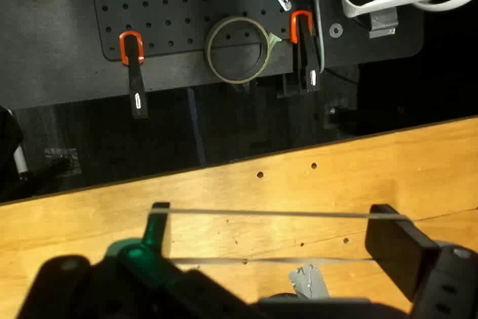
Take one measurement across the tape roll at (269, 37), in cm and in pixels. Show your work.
Real span ≈ 8.7 cm
Edges: (217, 77), (257, 22)
Span in pixels = √((257 - 217)² + (77 - 22)²) = 68 px
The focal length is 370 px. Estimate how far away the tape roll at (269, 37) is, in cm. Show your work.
Distance = focal length × real span / span in pixels = 370 × 8.7 / 68 = 47.3 cm
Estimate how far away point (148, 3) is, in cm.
47.4
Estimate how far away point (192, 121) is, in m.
1.493
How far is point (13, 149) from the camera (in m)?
1.388
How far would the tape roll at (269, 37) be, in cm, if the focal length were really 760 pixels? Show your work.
Distance = focal length × real span / span in pixels = 760 × 8.7 / 68 = 97.2 cm
